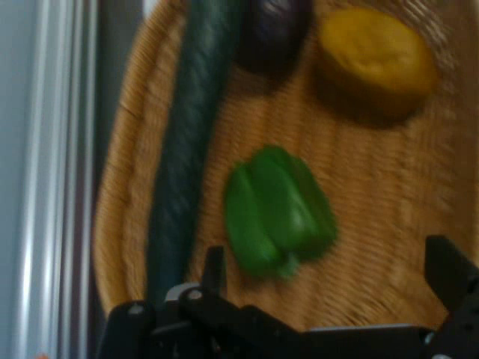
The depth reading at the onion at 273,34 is 13.4 in.
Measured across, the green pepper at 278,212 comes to 3.0 in.
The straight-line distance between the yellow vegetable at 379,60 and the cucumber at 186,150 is 5.6 in.
